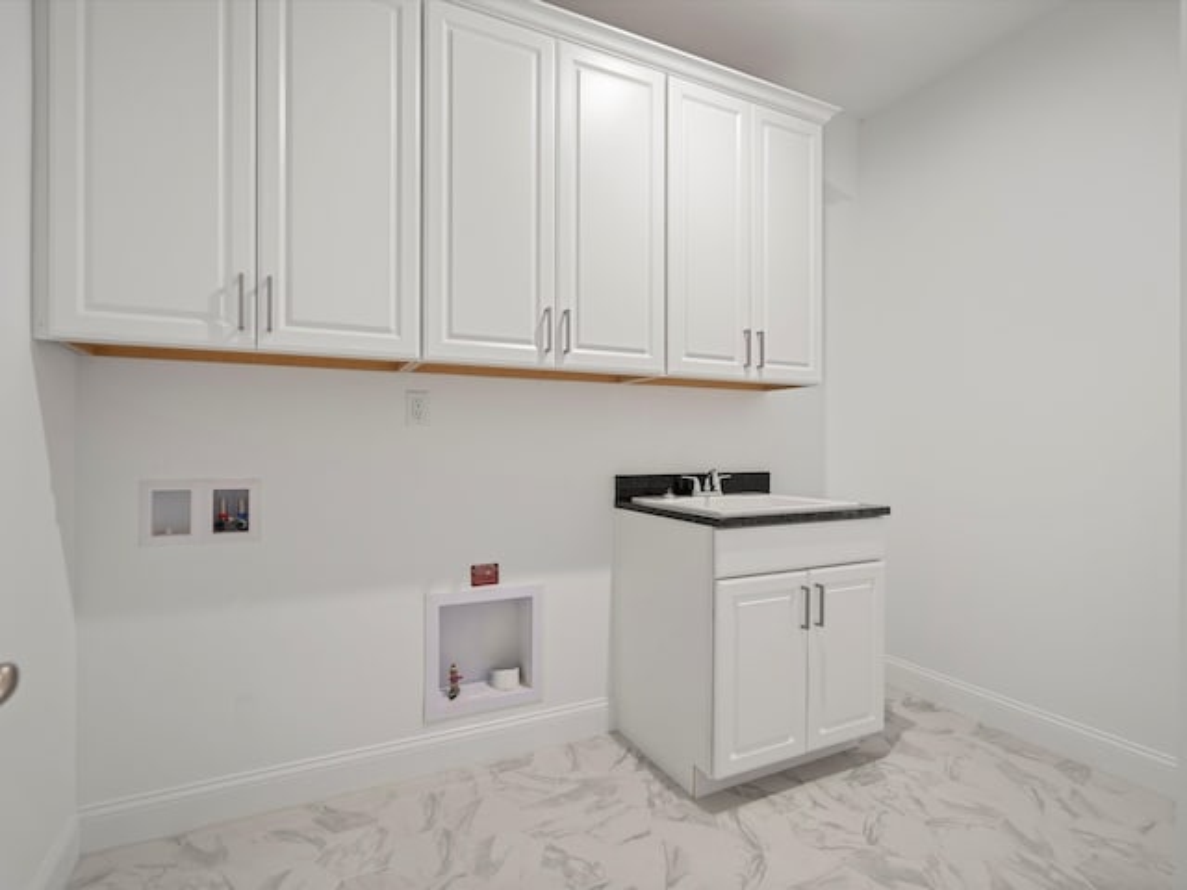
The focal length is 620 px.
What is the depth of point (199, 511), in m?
1.862
